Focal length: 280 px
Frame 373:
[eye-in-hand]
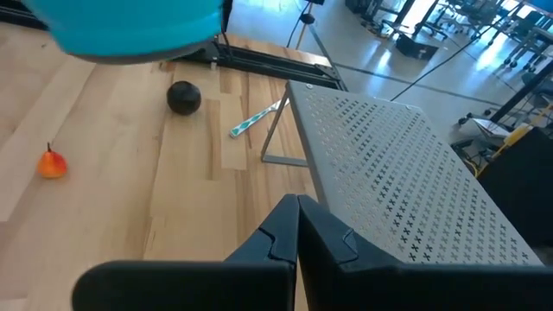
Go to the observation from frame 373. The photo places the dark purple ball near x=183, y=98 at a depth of 18.5 in.
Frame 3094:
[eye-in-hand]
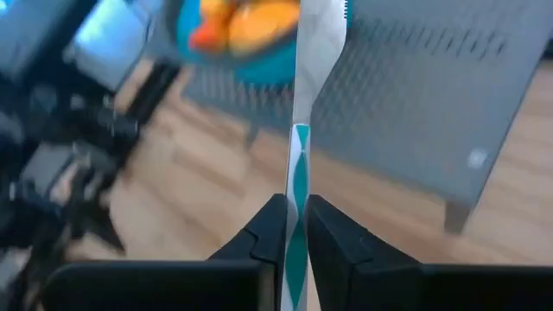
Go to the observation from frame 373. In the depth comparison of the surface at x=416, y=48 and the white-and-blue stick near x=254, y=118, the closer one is the white-and-blue stick near x=254, y=118.
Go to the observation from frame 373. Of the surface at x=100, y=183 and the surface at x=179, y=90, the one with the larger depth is the surface at x=179, y=90.
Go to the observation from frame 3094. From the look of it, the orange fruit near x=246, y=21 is 9.5 in from the camera.
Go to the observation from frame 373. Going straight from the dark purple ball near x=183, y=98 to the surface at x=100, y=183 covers 7.4 in.
